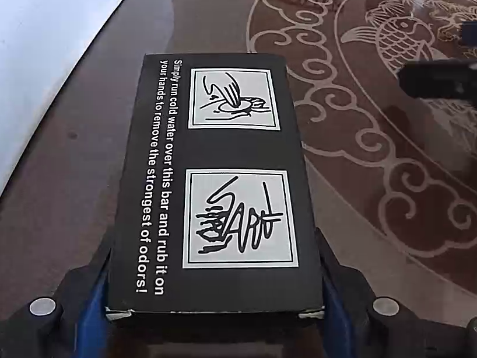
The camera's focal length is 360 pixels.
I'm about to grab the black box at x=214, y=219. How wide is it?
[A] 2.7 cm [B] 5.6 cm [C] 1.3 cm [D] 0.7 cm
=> B
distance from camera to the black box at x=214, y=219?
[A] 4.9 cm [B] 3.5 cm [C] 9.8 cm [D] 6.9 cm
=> C
